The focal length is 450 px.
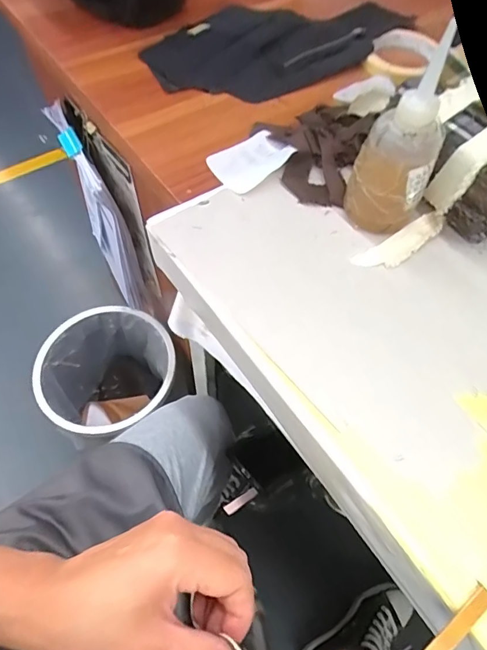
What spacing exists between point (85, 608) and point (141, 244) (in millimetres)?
574

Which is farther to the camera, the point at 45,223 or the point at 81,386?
the point at 45,223

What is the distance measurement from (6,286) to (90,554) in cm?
145.2

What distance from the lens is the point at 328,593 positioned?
103.7 centimetres

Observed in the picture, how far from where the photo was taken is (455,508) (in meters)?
0.297

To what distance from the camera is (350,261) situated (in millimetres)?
408

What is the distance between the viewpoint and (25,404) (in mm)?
1542

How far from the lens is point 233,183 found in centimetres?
45.6

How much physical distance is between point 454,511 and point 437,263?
0.215 metres

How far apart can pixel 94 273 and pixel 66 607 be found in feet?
3.884

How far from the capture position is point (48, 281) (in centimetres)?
146.2

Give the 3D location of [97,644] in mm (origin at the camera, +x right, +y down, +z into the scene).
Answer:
(-71, 156, 221)

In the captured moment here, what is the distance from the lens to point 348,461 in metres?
0.307

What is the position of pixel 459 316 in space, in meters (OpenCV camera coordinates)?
(0.185, -0.007, 0.383)

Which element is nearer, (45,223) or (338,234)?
(338,234)

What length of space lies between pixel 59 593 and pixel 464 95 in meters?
0.474

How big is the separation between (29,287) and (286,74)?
3.997 ft

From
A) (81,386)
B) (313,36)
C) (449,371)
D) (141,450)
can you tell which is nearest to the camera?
(449,371)

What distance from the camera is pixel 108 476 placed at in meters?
0.495

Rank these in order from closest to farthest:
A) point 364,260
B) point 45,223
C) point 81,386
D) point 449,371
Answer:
point 449,371
point 364,260
point 81,386
point 45,223

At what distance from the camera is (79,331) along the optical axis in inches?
36.52

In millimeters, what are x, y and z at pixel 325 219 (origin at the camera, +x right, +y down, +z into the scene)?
(79, -102, 436)

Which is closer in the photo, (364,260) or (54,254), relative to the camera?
(364,260)
